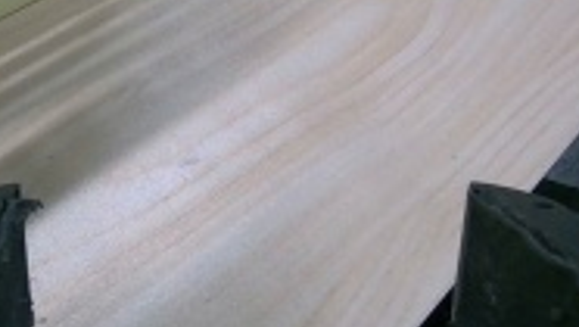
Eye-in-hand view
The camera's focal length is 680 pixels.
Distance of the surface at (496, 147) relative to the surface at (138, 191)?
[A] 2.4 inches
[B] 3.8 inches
B
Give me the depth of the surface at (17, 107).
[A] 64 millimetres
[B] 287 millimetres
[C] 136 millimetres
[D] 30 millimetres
C
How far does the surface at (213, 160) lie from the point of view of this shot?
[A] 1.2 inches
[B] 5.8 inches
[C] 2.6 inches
B
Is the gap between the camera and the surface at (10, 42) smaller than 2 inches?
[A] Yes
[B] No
B
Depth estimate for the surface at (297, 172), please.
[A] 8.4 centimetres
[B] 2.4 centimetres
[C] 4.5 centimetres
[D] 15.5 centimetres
D
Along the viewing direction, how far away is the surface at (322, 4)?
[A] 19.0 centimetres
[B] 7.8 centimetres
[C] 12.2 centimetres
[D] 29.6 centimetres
A
